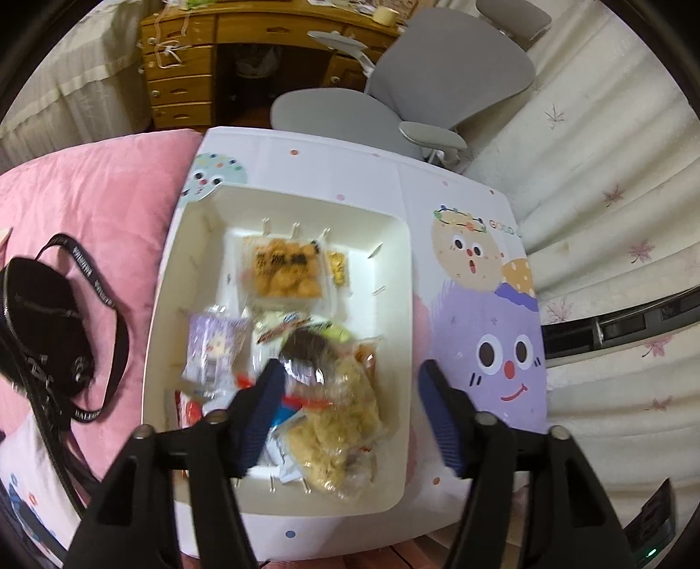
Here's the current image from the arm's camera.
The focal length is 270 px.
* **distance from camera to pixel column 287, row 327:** 0.27 m
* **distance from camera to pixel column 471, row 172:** 0.69 m
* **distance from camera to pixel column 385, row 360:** 0.30 m
